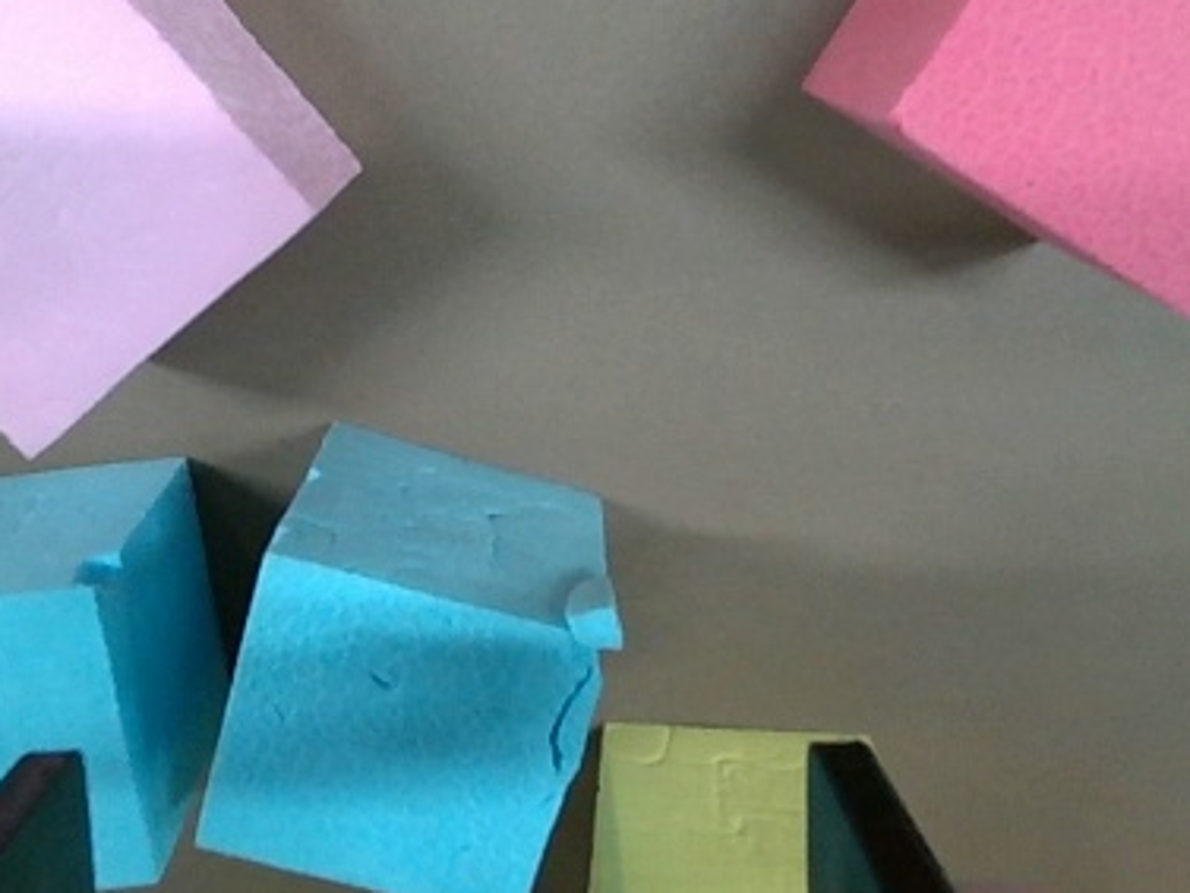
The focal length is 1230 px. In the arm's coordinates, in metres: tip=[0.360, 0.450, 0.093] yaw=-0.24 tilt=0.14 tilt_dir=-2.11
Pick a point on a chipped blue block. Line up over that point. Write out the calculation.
Chipped blue block: pixel (430, 629)
Going straight down, the gripper lands at: (471, 626)
Gap right in the image: about -0.007 m
Gap up in the image: about -0.001 m
Image right, in the arm's axes = (cos(yaw), sin(yaw)) = (cos(-0.24), sin(-0.24)) = (0.971, -0.238)
Image up, in the arm's axes = (-sin(yaw), cos(yaw)) = (0.238, 0.971)
Move = gap right * image right + gap up * image up = -0.007 * (0.971, -0.238) + (-0.001) * (0.238, 0.971) = (-0.007, 0.001) m
Target = tip + move = (0.360, 0.450) + (-0.007, 0.001) = (0.353, 0.451) m
Length of the move = sqrt((-0.007)^2 + 0.001^2) = 0.007 m
Lined up before moving (within 0.02 m)? 0.007 < 0.02, so yes
